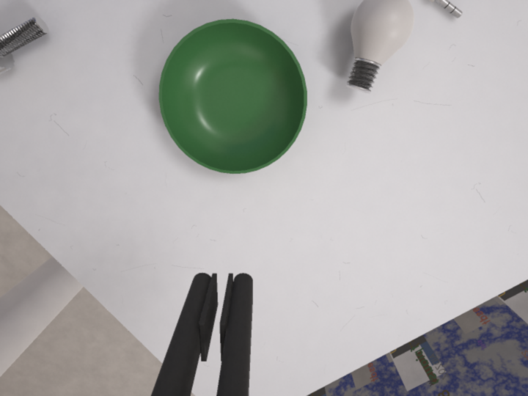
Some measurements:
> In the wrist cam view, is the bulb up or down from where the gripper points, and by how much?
That's 138 mm up, gripper frame.
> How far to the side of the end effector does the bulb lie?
For the bulb: 119 mm right.
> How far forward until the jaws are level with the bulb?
About 168 mm, forward only.
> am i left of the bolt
no
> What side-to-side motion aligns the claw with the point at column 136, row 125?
About 116 mm left.
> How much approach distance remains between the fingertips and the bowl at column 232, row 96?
Roughly 215 mm ahead of the tips.
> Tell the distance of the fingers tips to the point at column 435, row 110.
I estimate 305 mm.
